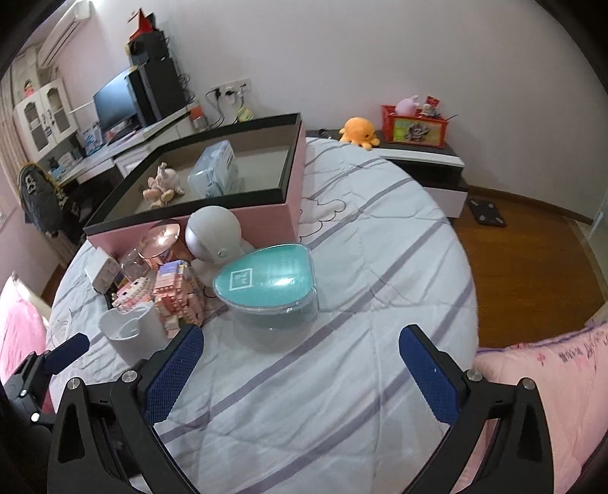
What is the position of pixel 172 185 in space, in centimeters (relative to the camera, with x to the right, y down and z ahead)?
(-17.8, -10.5, 28.2)

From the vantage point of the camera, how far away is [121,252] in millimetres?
231

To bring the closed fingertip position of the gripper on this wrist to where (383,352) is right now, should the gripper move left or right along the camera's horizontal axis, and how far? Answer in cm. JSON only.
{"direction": "right", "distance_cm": 5.2}

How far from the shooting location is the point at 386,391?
0.383 feet

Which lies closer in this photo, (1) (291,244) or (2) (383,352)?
(2) (383,352)

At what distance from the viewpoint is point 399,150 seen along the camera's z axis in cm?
94.2

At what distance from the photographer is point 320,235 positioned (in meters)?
0.21

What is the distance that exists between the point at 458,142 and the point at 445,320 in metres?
1.48

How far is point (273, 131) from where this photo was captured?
0.33 metres

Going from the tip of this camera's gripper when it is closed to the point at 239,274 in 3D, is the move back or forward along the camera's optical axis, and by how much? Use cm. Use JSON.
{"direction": "forward", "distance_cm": 2.2}

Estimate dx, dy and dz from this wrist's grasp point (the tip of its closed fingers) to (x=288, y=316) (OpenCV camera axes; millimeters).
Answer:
(-9, 3, 31)

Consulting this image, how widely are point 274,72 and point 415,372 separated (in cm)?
140.2

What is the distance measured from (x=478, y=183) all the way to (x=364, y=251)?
1650 millimetres

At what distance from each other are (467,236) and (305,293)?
131.7 centimetres

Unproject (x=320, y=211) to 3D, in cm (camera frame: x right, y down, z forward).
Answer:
(2.1, -4.9, 23.0)

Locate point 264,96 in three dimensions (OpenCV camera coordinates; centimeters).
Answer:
(-20.2, -93.2, 108.8)

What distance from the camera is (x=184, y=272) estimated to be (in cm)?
15.3

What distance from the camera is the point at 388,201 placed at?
0.743ft

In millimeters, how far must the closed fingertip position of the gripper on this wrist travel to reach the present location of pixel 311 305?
36

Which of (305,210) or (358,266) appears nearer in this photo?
(358,266)

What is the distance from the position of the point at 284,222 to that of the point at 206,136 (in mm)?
281

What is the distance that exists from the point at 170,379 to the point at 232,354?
0.08 metres

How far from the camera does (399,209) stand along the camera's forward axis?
0.22 m

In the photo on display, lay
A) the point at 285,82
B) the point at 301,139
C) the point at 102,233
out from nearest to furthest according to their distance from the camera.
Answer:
the point at 102,233 → the point at 301,139 → the point at 285,82

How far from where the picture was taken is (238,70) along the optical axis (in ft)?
3.17

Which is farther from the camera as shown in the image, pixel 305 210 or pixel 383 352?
pixel 305 210

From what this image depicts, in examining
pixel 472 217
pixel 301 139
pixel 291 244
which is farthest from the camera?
pixel 472 217
